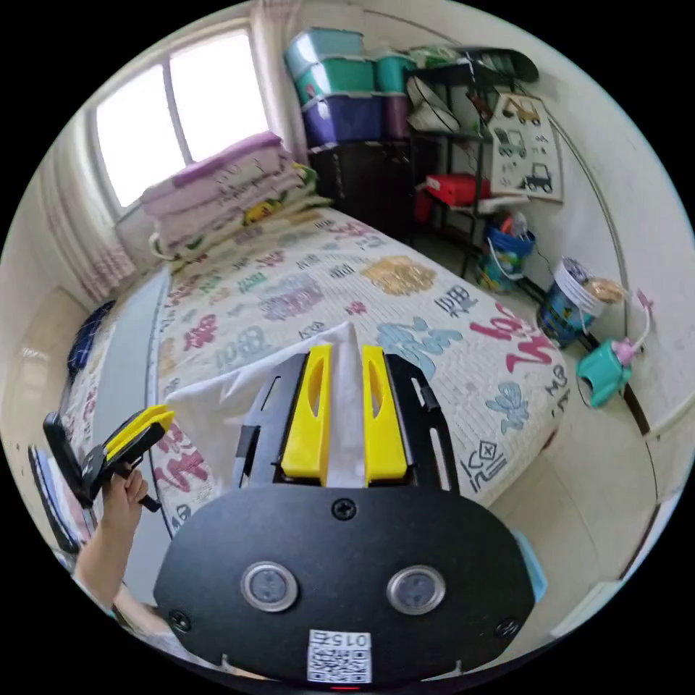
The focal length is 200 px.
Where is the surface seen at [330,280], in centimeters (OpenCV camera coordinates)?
(-5.1, -20.3, 55.8)

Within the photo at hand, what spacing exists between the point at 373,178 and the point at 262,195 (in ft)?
2.29

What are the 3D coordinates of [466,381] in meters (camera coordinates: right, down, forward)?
(0.214, 0.053, 0.333)

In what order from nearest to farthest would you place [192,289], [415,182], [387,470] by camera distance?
[387,470]
[192,289]
[415,182]

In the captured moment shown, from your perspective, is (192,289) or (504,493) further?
(192,289)

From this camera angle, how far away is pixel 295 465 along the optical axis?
0.06 m

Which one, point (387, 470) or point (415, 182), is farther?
point (415, 182)

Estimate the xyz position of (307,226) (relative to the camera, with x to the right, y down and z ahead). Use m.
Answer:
(-0.188, -0.577, 0.826)

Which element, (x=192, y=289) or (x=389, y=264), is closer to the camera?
(x=389, y=264)

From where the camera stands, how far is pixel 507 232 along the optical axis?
82.8 cm

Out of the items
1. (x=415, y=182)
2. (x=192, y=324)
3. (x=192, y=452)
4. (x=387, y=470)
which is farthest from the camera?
(x=415, y=182)

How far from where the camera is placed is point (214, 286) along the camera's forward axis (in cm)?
65.4

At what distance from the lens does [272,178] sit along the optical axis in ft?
2.45

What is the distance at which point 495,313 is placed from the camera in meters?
0.40

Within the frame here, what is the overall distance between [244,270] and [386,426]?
79.8 centimetres

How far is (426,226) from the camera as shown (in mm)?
1431

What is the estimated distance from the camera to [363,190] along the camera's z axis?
41.76 inches

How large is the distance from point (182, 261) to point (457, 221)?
1988mm

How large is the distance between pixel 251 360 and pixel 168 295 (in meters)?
0.77

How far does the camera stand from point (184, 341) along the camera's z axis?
0.52 metres

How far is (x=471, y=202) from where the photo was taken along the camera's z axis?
2.844 ft

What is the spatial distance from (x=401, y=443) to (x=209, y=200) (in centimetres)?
119.8

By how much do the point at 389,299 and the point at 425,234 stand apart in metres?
1.46
